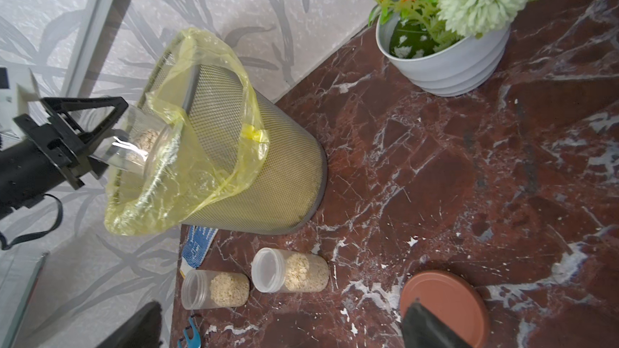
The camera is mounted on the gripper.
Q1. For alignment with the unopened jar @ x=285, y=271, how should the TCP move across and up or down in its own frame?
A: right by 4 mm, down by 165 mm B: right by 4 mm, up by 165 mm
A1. A

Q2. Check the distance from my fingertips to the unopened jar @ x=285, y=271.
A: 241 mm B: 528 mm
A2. A

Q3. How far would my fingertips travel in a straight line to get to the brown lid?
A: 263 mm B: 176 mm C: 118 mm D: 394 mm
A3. A

